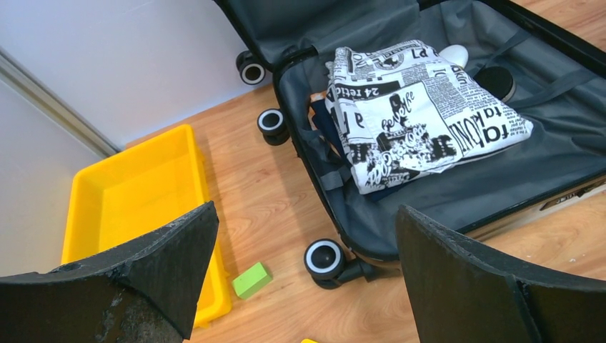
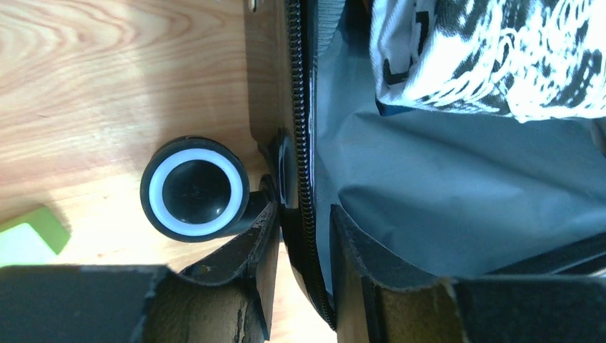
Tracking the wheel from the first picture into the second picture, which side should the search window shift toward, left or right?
Left.
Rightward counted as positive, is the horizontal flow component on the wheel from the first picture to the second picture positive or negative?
Negative.
